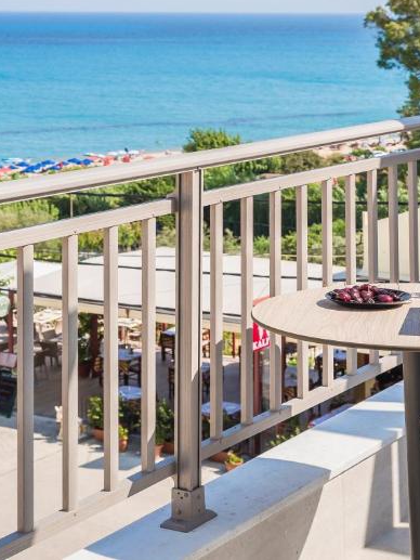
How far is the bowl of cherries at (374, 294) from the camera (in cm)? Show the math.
Edges: (326, 296), (410, 296)
True size ≈ 16.5 cm
Apparent size = 410 - 326 = 84 px
Focal length ≈ 1120 px
Distance = focal length · true size / apparent size = 1120 · 16.5 / 84 = 220.0 cm
